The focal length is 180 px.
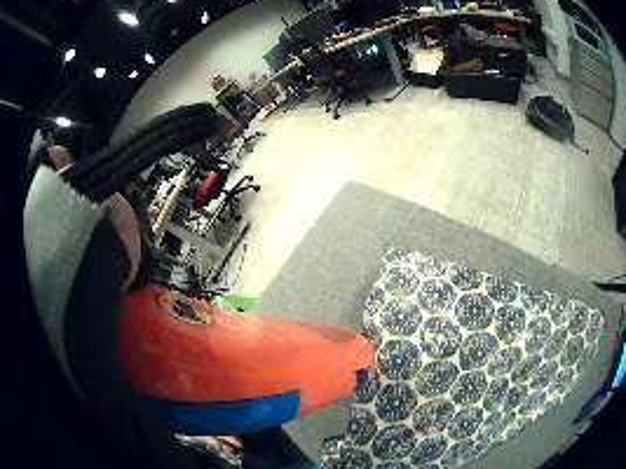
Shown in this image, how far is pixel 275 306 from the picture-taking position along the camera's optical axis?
330mm

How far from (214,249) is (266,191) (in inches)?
34.66

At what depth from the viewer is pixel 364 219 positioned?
11.71 inches

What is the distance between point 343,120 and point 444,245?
6.035 feet

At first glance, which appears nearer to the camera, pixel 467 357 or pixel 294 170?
pixel 467 357

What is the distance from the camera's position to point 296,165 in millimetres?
1701

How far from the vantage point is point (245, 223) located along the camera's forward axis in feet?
5.93

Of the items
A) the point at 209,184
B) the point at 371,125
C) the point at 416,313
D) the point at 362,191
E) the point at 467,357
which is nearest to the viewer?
the point at 467,357

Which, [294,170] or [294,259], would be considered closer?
[294,259]

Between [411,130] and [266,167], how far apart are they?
1730mm

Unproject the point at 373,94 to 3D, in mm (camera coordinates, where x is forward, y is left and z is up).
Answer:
(1517, -621, 1546)

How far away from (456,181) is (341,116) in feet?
4.94

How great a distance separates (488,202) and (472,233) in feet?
2.24

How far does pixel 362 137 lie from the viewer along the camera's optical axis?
1.29 m

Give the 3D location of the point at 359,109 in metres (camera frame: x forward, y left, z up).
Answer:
(1.534, -0.450, 1.315)

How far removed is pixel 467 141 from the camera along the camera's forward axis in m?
0.69

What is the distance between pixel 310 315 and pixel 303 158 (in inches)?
65.46

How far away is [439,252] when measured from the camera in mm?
198

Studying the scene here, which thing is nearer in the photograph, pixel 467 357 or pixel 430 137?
pixel 467 357

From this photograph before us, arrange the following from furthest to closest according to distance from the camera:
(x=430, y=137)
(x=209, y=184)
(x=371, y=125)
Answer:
(x=209, y=184)
(x=371, y=125)
(x=430, y=137)

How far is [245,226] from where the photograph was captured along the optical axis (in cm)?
177.4

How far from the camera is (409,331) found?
0.521ft

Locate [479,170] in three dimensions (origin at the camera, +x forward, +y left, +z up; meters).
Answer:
(0.608, -0.831, 0.318)
